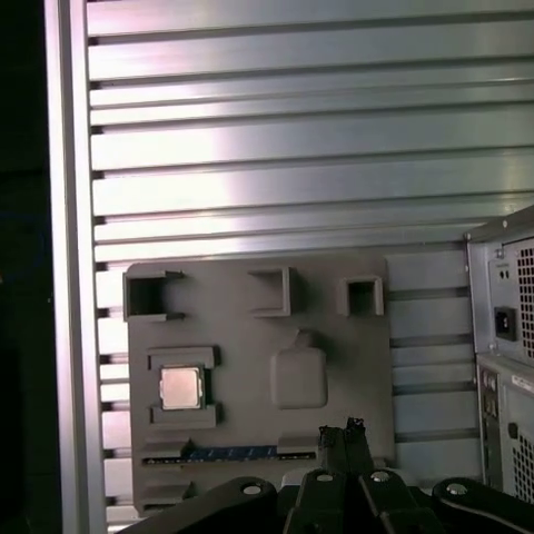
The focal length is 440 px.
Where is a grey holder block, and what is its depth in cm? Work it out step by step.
Position in the image: (361, 297)
Opposite edges: (338, 296), (383, 296)
Size in pixels = 383 - 338 = 45 px
Actual size ≈ 3.3 cm
Depth = focal length * actual size / size in pixels = 440 * 3.3 / 45 = 32.3 cm
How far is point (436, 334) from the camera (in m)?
0.373
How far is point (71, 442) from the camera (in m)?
0.371
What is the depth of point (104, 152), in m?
0.381
